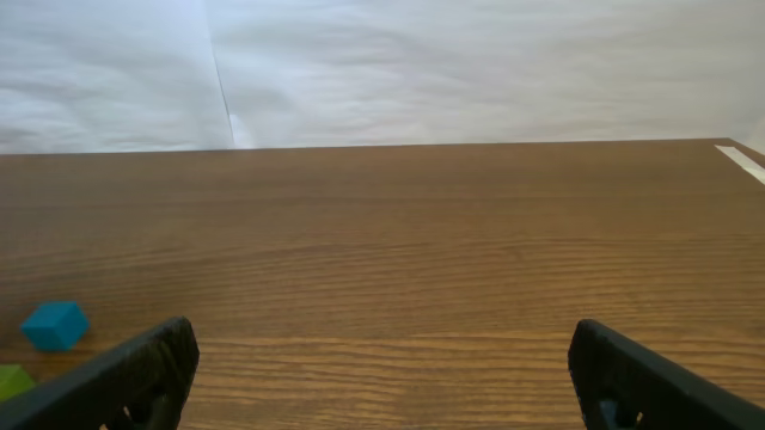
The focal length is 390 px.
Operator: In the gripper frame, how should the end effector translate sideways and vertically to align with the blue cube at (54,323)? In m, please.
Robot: It's 0.253m to the left and 0.137m down.
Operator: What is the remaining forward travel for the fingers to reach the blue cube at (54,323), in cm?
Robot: That'd be 14.6cm.
